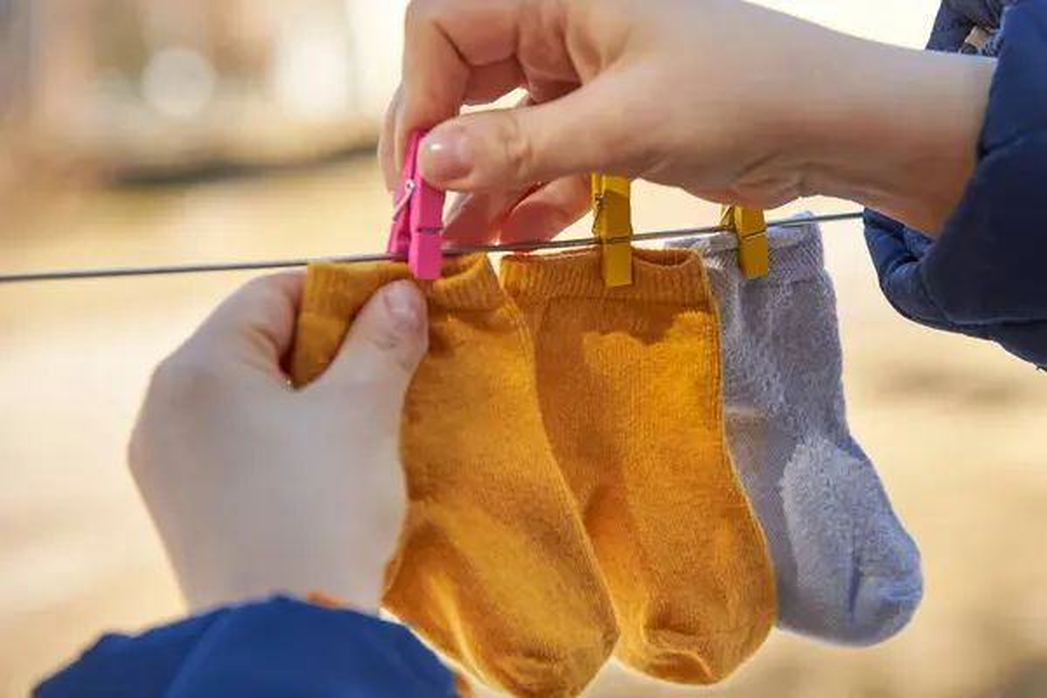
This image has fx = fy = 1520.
Input: Let's figure out how wide the yellow clothespin at (613, 227) is. I need it in mm. Tell me briefly.
Output: Just about 10 millimeters.
Input: If you measured the pink clothespin at (417, 218) with a tape, what would you get along its longest side? I need it in mm. Tell me briefly.
Output: Roughly 37 millimeters.
Input: would the white baby sock at (807, 447) be more than 93 millimeters across
(yes/no)
Output: no
Input: Give me the longest visible dimension of the yellow baby sock at (651, 456). I need it in mm. Tell me briefly.
Output: 125 millimeters or so.
Input: how far between the pink clothespin at (417, 218) and the yellow baby sock at (651, 456)
I need it in mm. Tell me briefly.
Output: ~98 millimeters
Input: Please, the length of the white baby sock at (807, 447)? I need it in mm. Tell me briefly.
Output: Maybe 126 millimeters.
